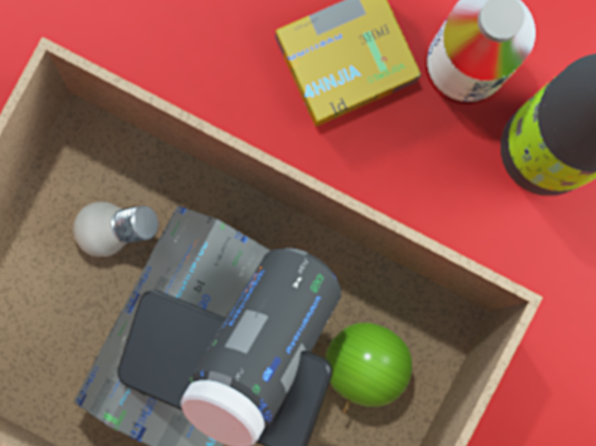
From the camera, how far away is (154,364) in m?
1.11

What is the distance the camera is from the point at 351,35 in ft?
4.05

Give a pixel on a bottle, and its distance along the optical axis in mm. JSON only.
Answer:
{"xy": [586, 121], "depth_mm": 1042}

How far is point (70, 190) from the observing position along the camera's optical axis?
123.9cm

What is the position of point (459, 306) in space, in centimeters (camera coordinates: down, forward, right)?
(6.5, 124.3, 12.5)

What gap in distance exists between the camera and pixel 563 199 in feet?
4.13

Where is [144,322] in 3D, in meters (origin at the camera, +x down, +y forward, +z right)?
(0.070, 1.110, -0.107)

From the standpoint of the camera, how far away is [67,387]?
4.016 feet

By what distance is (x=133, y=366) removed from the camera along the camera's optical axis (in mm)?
1113

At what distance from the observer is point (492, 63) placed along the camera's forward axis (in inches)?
44.57

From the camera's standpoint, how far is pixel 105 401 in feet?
3.73

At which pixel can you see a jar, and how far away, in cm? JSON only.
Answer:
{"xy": [260, 346], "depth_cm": 105.3}
